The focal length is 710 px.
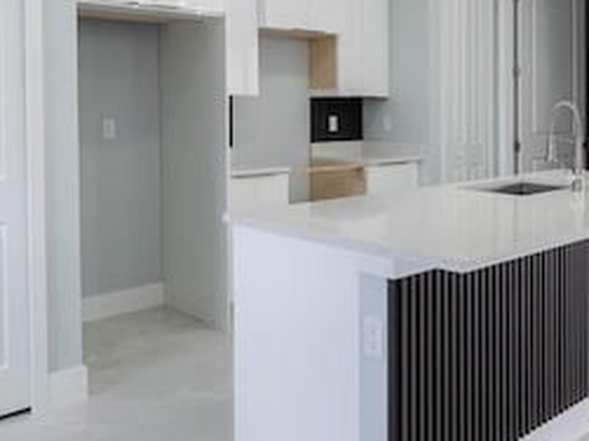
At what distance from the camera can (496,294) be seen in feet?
7.53

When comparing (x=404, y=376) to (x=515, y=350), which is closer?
(x=404, y=376)

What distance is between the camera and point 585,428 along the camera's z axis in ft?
9.42

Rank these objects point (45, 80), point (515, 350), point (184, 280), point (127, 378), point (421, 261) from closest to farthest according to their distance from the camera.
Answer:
point (421, 261) → point (515, 350) → point (45, 80) → point (127, 378) → point (184, 280)

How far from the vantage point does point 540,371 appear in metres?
2.54

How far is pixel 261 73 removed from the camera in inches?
194

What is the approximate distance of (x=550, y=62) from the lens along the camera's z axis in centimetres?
596

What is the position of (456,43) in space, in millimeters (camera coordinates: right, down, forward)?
(1226, -1347, 5204)

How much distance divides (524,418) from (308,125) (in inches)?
125

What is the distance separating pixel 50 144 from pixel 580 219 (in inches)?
82.7

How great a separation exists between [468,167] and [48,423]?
11.8 ft

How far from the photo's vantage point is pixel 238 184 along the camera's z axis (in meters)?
4.19

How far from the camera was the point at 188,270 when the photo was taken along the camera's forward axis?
4454 mm

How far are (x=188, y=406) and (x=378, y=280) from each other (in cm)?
150

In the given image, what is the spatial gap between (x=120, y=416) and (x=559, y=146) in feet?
14.3

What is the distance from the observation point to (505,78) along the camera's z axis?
5.59 meters

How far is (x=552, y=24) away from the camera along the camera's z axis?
19.5 ft

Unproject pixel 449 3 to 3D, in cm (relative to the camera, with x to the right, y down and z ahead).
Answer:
(116, -163, 510)

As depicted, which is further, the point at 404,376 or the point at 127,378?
the point at 127,378

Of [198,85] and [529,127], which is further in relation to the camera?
[529,127]

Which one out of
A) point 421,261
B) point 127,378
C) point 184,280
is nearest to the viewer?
point 421,261

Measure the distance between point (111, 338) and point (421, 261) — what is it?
8.86 feet

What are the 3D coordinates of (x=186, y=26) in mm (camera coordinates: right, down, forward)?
(-644, -1164, 4129)
